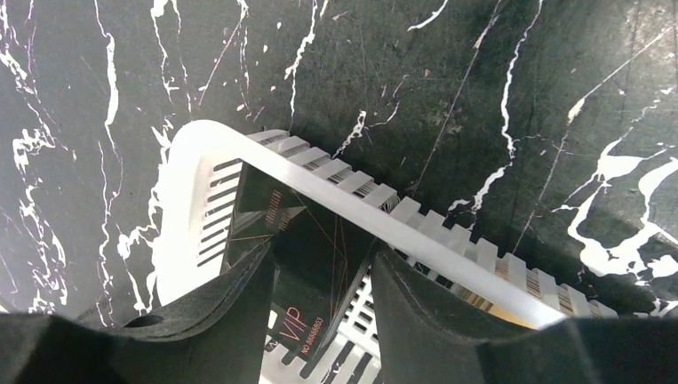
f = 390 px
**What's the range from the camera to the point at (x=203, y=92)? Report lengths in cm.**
It's roughly 16.9 centimeters from the lens.

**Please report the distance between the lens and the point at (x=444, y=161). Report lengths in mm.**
The depth is 133 millimeters.

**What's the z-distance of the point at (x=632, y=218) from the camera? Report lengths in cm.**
Estimated at 11.4 centimeters.

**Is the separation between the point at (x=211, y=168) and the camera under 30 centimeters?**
Yep

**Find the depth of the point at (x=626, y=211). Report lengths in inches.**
Maybe 4.5 inches.

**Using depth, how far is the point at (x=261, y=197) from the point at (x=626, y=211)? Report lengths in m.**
The distance is about 0.117 meters.

